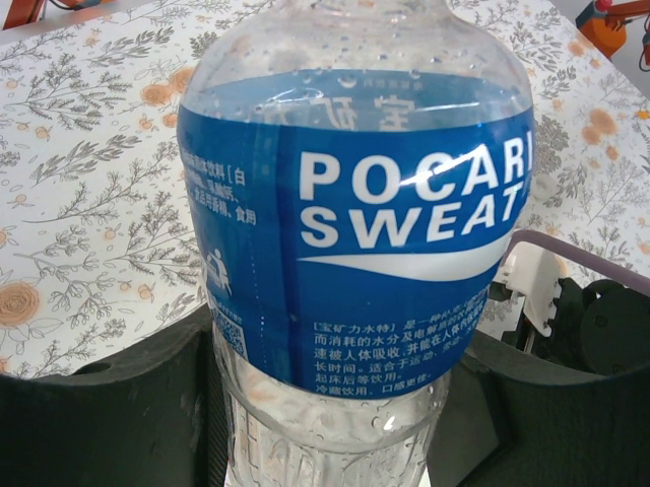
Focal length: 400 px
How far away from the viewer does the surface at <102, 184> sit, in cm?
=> 39.8 centimeters
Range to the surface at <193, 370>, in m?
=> 0.092 meters
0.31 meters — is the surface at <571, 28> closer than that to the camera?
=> no
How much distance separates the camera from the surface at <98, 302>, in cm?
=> 35.8 centimeters
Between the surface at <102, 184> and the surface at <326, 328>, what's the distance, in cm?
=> 41.0 centimeters
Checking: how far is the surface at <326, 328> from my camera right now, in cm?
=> 6.1 centimeters
